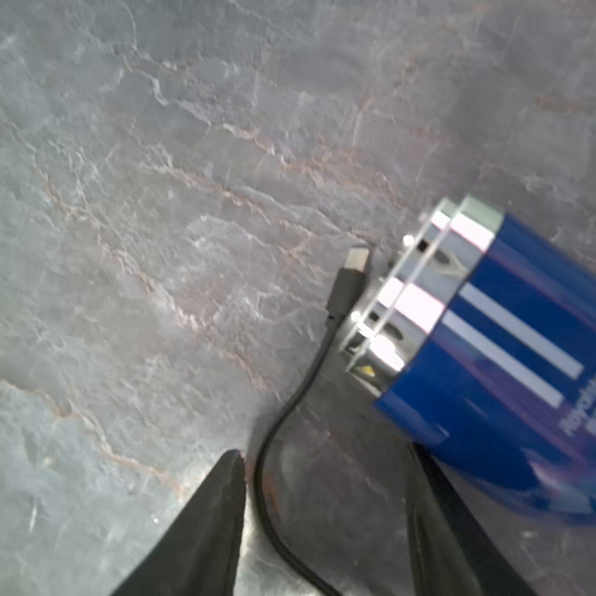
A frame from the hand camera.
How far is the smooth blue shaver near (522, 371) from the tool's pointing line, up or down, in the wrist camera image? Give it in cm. 4.4 up
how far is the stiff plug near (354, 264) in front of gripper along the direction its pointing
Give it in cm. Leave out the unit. 3.7
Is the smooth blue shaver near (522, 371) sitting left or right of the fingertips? right
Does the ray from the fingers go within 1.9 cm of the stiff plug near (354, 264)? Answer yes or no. No.
